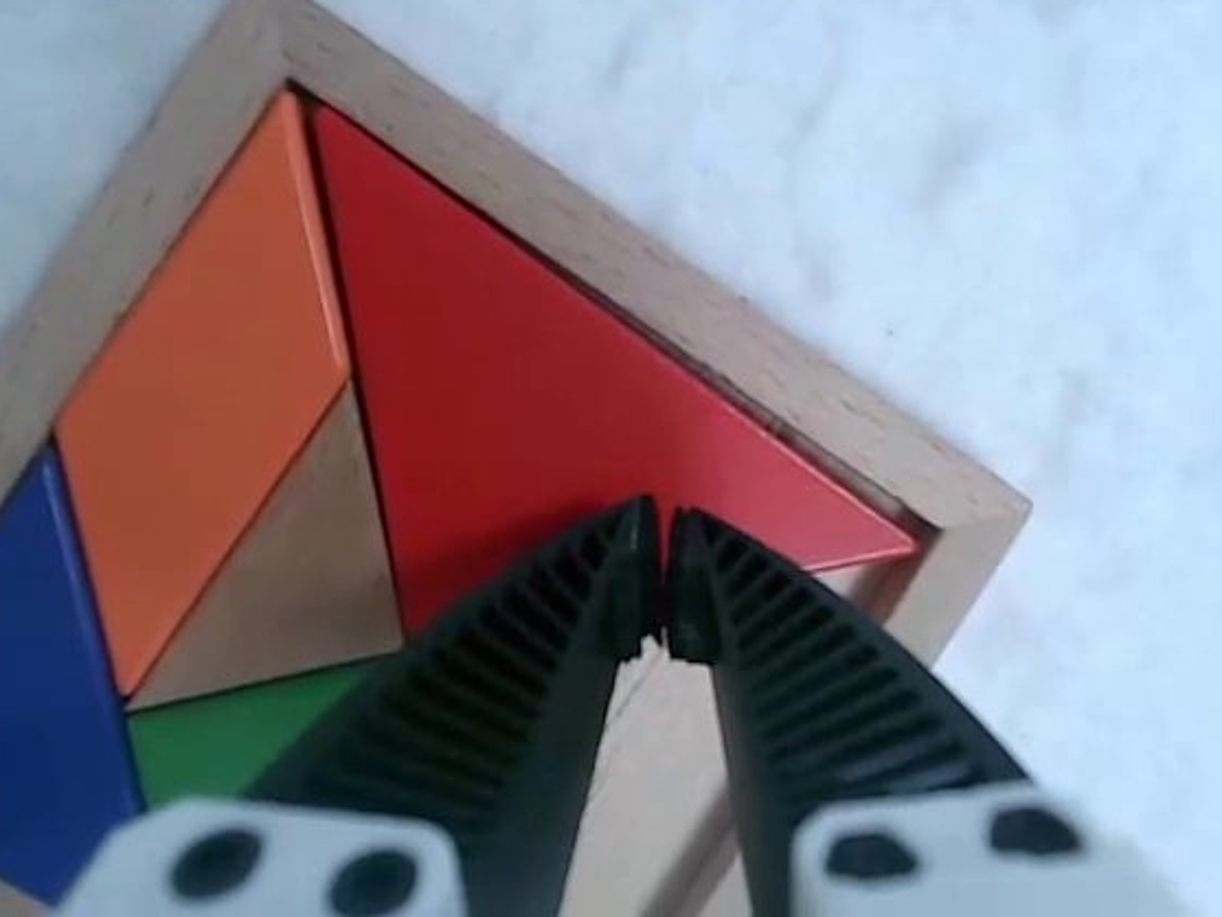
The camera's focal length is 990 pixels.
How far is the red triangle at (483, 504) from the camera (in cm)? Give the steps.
Real size: about 4.9 cm
Edge pixels: (402, 613), (621, 319)
Size in pixels = sqrt((621 - 402)^2 + (613 - 319)^2) = 367 px
Distance from the camera = focal length * real size / size in pixels = 990 * 4.9 / 367 = 13.2 cm
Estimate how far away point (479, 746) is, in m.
0.09
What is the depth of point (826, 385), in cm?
13.6
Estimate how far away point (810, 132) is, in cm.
14.0
